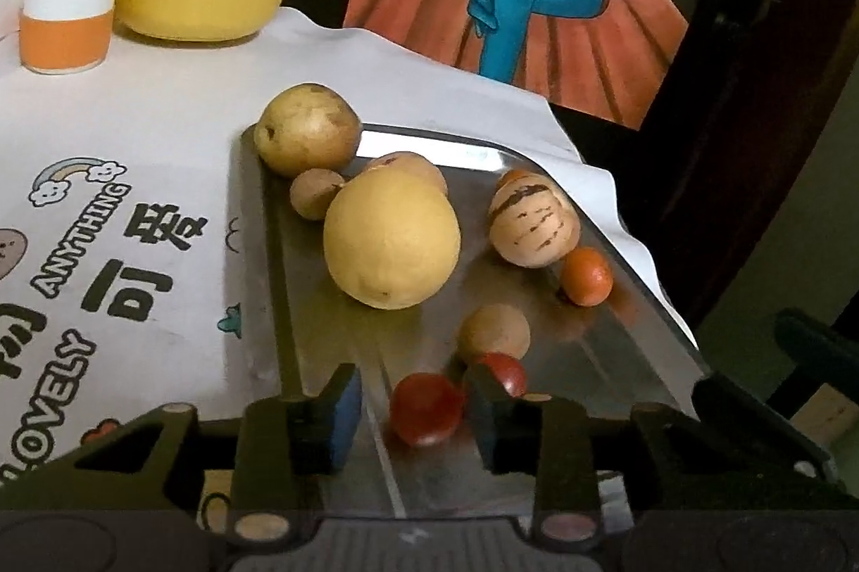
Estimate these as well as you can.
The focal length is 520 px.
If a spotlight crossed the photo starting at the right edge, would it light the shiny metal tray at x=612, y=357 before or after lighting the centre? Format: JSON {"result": "before"}
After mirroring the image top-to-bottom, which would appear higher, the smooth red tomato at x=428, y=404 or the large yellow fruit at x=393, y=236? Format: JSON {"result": "the smooth red tomato"}
